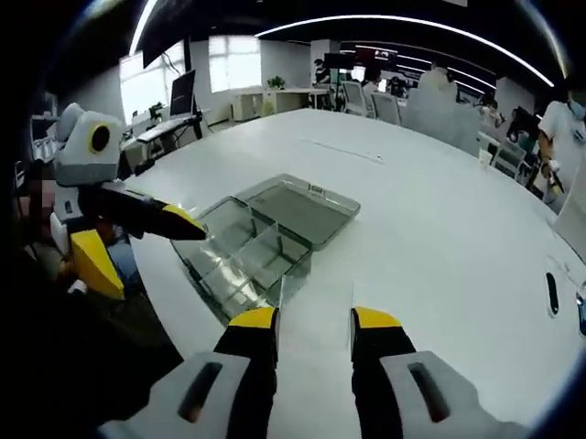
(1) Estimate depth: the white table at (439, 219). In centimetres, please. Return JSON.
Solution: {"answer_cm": 31.0}
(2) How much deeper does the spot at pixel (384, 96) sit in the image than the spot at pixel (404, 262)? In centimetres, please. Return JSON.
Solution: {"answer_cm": 119.6}
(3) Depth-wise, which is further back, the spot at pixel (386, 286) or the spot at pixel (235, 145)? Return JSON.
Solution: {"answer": "spot at pixel (235, 145)"}
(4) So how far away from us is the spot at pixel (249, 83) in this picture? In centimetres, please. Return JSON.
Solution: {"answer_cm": 414.6}
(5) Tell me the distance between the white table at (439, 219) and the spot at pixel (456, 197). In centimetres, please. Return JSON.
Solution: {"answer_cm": 14.6}
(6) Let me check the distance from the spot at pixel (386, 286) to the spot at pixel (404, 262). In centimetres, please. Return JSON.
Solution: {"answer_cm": 5.2}
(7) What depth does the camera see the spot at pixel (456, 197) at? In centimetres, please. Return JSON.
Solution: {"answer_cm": 37.6}
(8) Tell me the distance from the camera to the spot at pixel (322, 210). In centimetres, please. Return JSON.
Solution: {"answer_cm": 30.0}
